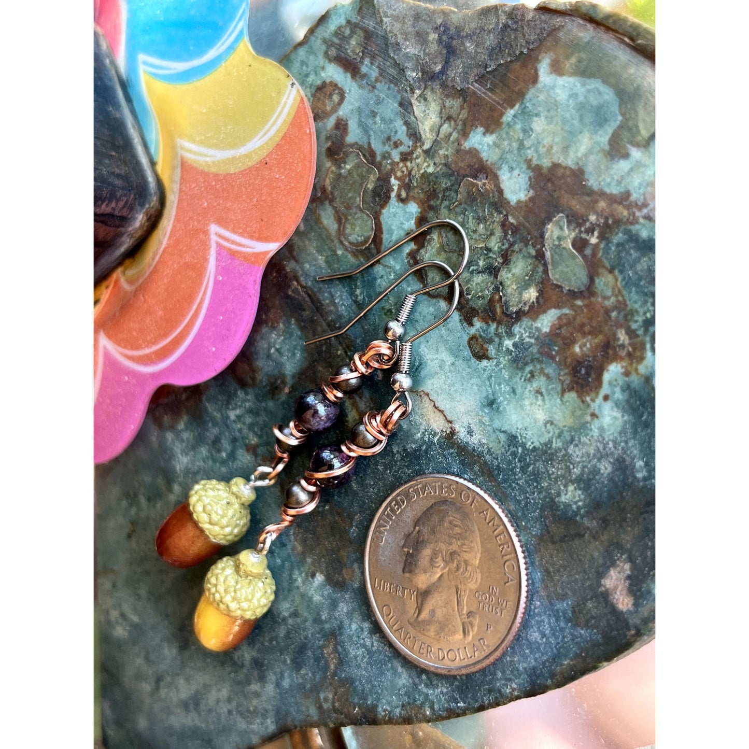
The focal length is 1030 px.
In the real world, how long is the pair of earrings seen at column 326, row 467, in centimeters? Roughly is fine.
6 cm.
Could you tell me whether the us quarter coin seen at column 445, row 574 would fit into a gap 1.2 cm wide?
No.
